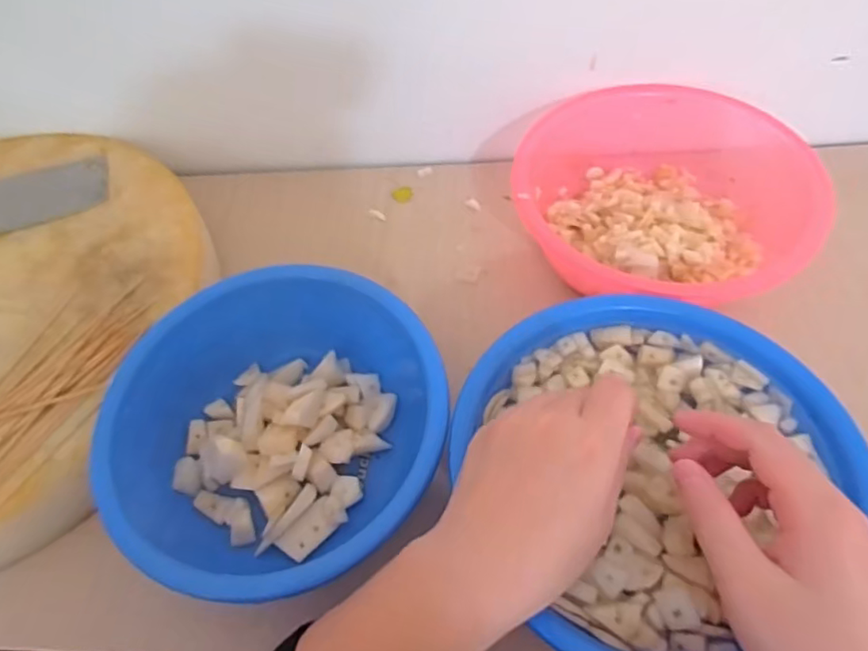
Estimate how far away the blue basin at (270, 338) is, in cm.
41.3
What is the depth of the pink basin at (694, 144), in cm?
49.2
